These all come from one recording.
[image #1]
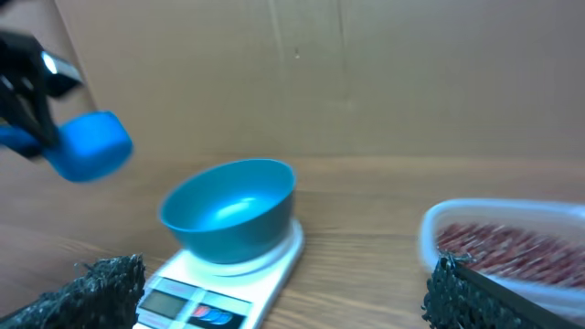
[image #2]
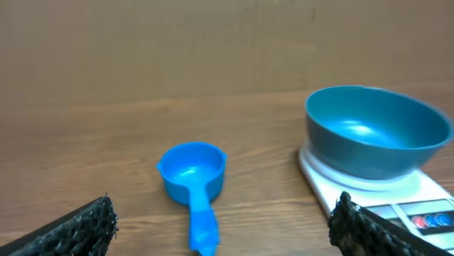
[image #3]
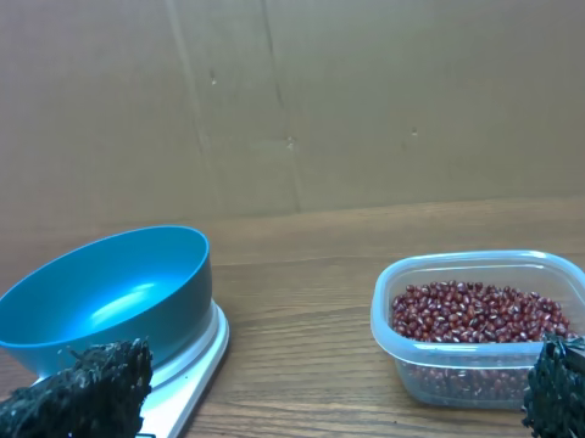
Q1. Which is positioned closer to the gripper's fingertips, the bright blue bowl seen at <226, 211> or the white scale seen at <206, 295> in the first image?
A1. the white scale

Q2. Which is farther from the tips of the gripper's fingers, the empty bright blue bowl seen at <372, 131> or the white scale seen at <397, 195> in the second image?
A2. the empty bright blue bowl

